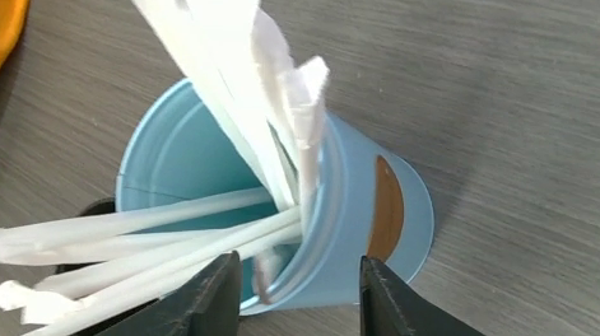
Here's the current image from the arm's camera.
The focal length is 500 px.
Which sideways nudge to the blue cup seen at <373, 211> is the risky one with the straw seen at <153, 284> nearby, left or right from the camera's view?

left

Which is horizontally closer to the left edge of the image, the straw seen at <153, 284> or the blue cup seen at <373, 211>?

the straw

Measuring in pixels up from the bottom edge of the photo, is the blue cup seen at <373, 211> at a lesser height than the straw seen at <153, 284>?

no

